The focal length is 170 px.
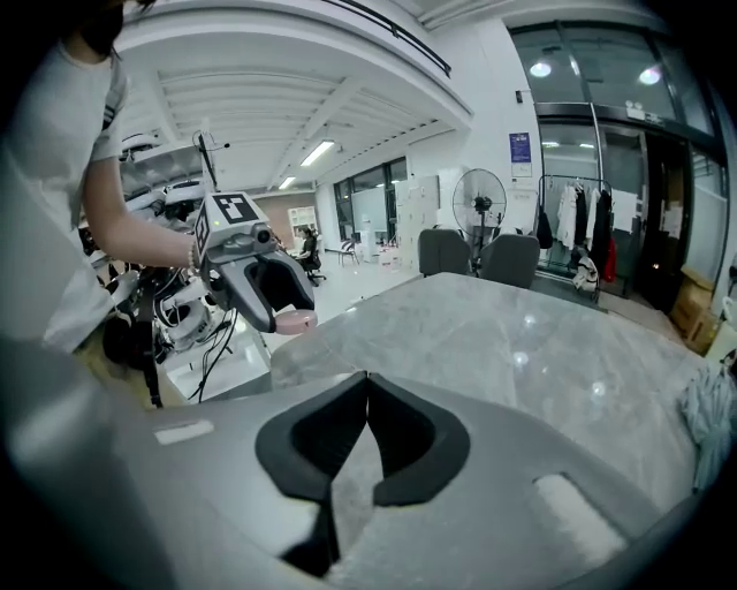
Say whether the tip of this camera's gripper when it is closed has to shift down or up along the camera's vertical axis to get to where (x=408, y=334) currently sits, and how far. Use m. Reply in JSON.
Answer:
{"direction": "down", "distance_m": 0.040}

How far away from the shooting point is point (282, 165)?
3.148 metres

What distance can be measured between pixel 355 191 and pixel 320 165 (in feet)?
4.116

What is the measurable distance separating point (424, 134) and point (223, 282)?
386.0 centimetres

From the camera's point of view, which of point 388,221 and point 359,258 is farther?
point 359,258

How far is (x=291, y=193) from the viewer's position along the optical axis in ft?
14.648

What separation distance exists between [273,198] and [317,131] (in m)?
2.788

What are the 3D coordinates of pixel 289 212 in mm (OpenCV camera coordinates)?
(-2263, -2135, 4485)

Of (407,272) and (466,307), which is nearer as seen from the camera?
(466,307)

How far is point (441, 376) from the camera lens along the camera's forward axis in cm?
23.1

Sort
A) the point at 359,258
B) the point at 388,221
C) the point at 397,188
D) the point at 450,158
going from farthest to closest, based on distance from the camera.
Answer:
1. the point at 359,258
2. the point at 388,221
3. the point at 397,188
4. the point at 450,158

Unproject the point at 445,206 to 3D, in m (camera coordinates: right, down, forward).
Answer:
(1.248, -1.324, 2.574)

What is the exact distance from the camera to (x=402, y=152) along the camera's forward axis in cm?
309.8

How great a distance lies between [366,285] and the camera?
3150 mm

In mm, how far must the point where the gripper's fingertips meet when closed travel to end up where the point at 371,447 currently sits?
133

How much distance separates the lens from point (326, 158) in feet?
11.954

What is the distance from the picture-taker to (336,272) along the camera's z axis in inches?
161.12

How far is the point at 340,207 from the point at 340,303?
3.565 metres

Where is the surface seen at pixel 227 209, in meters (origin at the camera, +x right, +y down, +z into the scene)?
(-0.180, -0.099, 0.173)

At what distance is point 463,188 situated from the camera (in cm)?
226.0

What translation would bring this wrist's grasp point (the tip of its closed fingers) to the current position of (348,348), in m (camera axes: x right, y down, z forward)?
(-0.031, 0.061, 0.205)

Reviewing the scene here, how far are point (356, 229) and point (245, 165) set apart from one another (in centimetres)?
325.2

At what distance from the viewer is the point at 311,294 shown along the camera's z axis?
22.1 centimetres

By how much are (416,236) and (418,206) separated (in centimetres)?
55.1

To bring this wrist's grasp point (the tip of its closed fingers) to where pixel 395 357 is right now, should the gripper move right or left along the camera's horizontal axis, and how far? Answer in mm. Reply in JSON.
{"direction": "right", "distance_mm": 52}

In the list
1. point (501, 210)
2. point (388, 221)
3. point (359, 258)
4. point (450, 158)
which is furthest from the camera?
point (359, 258)

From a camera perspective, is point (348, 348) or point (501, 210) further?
point (501, 210)
